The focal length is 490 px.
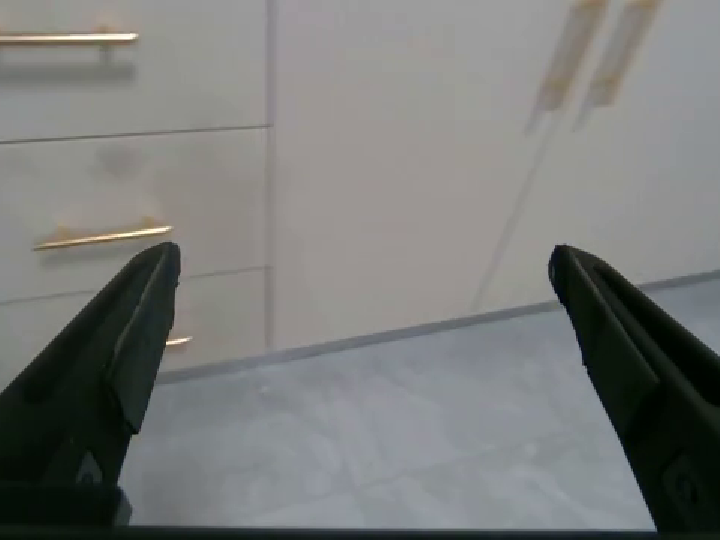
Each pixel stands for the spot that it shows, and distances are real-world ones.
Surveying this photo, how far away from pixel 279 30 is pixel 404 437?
2.471 feet

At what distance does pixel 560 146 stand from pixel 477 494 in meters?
0.64

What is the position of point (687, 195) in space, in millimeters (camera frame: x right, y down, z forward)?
(689, -157, 1074)

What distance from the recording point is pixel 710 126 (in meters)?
0.93

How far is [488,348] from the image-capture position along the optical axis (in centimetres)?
111.8

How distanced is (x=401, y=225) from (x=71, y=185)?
0.50 metres

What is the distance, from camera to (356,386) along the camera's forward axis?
1010 mm

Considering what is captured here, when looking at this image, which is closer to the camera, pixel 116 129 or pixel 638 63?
pixel 116 129

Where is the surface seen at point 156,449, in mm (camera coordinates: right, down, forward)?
(-367, 323, 862)

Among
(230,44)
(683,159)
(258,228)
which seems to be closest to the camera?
(230,44)

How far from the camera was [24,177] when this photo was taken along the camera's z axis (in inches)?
21.27

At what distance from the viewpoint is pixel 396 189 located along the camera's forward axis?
776 millimetres

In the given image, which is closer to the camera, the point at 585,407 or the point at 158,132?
the point at 158,132

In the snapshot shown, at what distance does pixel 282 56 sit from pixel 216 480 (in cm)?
70.8

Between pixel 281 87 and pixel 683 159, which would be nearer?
pixel 281 87

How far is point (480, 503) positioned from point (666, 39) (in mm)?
817

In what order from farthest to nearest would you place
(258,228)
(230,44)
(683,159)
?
(683,159) → (258,228) → (230,44)

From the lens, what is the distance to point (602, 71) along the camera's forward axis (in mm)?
735

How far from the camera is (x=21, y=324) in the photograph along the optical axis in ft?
2.31

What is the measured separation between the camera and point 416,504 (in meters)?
0.89

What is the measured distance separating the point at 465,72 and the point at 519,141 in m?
0.18

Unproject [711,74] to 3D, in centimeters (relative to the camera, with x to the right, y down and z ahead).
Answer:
(57.2, -32.0, 83.2)

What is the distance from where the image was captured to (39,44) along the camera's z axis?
17.41 inches
